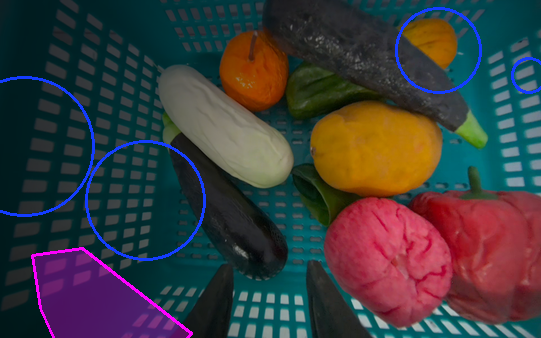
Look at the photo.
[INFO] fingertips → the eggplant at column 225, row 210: 6 centimetres
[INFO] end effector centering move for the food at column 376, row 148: 7 centimetres to the right; 4 centimetres up
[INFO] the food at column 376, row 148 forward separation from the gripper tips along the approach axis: 4 centimetres
